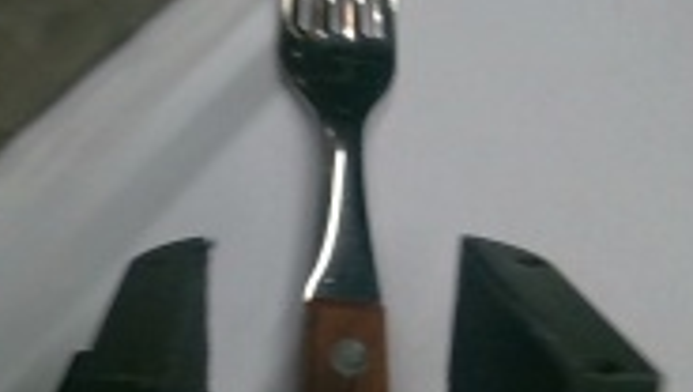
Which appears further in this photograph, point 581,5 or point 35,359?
point 581,5

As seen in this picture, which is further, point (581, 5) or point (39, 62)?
point (581, 5)

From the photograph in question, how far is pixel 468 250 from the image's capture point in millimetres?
99

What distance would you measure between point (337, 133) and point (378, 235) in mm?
22

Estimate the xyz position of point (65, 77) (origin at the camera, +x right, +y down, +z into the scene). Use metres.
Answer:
(-0.052, -0.022, 0.150)

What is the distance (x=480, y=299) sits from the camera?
3.65 inches

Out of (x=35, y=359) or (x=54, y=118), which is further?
(x=54, y=118)

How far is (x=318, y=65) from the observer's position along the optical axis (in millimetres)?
165

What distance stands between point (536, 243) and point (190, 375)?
8.8 centimetres

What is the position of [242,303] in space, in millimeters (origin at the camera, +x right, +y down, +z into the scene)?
(-18, 18, 135)

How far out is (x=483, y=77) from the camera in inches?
6.87

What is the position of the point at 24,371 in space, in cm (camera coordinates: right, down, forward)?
(-5.1, 2.7, 12.2)

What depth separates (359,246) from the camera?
141mm

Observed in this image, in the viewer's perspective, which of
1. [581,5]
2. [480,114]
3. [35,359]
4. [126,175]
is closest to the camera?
[35,359]

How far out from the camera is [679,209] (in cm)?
16.2

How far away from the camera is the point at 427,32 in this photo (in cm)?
18.0

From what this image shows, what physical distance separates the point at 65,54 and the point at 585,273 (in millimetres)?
101

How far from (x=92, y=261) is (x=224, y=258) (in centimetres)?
2.2

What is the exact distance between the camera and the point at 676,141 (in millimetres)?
173

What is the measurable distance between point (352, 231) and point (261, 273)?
1.7cm

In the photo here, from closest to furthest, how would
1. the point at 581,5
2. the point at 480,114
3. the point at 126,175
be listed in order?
the point at 126,175
the point at 480,114
the point at 581,5

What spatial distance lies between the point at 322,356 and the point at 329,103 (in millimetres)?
57

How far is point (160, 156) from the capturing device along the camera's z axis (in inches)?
5.89
